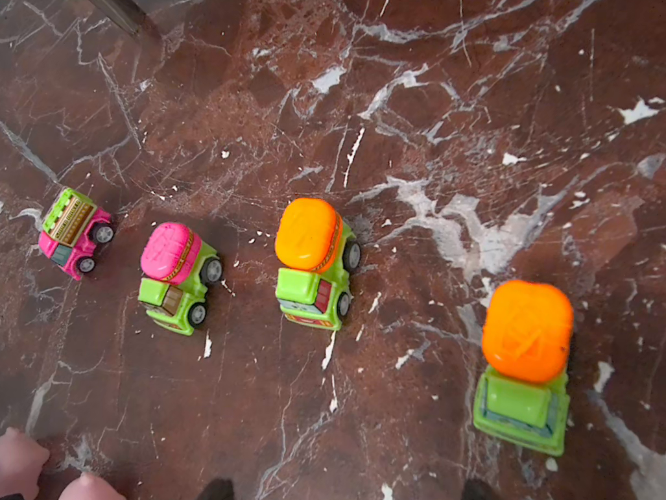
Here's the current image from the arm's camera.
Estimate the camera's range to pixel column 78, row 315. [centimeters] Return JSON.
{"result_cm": 29.7}

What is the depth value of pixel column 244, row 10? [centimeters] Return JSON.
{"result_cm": 32.0}

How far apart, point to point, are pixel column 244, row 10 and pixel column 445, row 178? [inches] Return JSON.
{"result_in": 8.3}

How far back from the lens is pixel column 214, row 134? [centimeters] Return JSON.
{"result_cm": 29.2}

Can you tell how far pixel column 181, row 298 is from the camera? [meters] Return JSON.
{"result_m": 0.232}

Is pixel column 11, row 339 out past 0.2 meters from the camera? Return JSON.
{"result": true}

